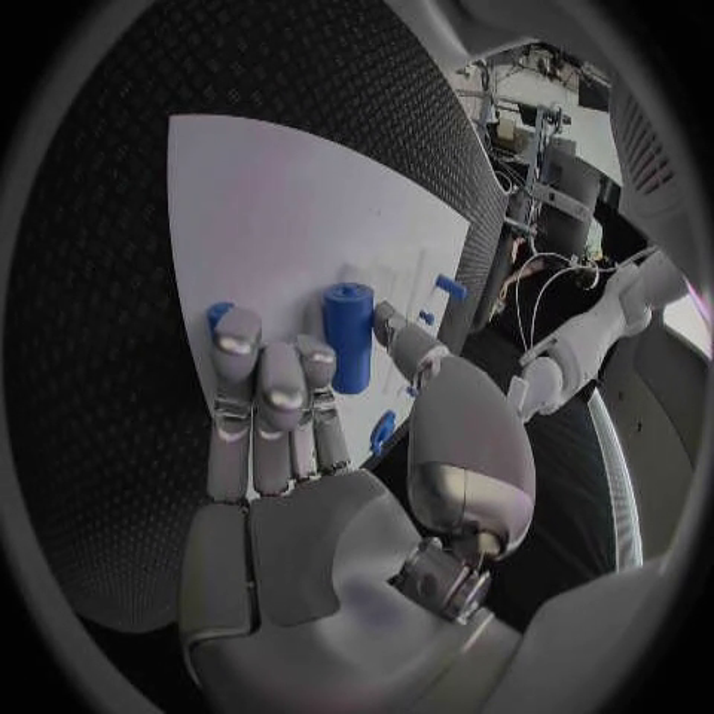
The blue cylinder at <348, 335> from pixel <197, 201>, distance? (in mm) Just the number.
112

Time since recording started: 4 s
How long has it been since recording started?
It has been 4 seconds since recording started.

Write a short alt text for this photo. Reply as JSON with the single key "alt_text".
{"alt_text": "A grey robotic hand reaching over a white board with blue objects on a dark textured surface"}

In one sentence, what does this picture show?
A grey robotic hand with jointed fingers reaches toward blue parts on a white sheet, with lab equipment and cables in the background.

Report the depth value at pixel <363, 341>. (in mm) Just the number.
146

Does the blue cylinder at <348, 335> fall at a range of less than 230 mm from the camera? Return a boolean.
True

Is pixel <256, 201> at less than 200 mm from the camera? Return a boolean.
True

